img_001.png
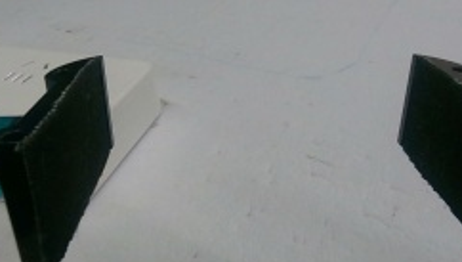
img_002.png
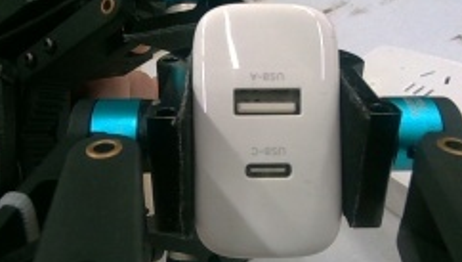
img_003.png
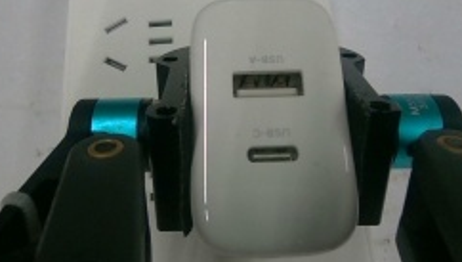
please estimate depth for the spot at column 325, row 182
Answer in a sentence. In this image, the depth of the spot at column 325, row 182 is roughly 0.088 m.
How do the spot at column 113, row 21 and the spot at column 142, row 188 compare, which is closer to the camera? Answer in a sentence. In the comparison between the spot at column 113, row 21 and the spot at column 142, row 188, the closer to the camera is the spot at column 142, row 188.
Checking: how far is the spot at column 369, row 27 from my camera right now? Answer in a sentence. The range from the camera to the spot at column 369, row 27 is 0.165 m.
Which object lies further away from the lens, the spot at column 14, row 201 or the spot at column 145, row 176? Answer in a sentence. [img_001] Comparing how far the spot at column 14, row 201 and the spot at column 145, row 176 are from the camera, the farther is the spot at column 145, row 176.
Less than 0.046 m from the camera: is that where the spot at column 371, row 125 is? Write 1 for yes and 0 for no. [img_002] 0
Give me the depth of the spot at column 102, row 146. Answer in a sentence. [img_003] From where the picture was taken, the spot at column 102, row 146 is about 0.078 m away.
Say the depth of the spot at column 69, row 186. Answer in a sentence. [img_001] The picture puts the spot at column 69, row 186 at a depth of 0.086 m.
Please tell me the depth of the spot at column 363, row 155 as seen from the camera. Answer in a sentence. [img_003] Seen from the camera, the spot at column 363, row 155 lies at a depth of 0.087 m.
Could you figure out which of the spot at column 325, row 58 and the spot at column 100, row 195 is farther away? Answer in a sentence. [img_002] Ranking the spot at column 325, row 58 and the spot at column 100, row 195 by depth, the farther comes out as the spot at column 325, row 58.
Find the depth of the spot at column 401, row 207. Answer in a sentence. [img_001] As far as I can tell, the spot at column 401, row 207 is 0.169 m from the camera.
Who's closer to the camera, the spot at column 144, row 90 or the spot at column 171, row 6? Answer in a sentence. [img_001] Between the spot at column 144, row 90 and the spot at column 171, row 6, the one that comes first in depth is the spot at column 144, row 90.
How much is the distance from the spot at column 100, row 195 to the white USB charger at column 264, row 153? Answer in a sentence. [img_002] Taking depth into account, the spot at column 100, row 195 and the white USB charger at column 264, row 153 are 0.042 m apart.
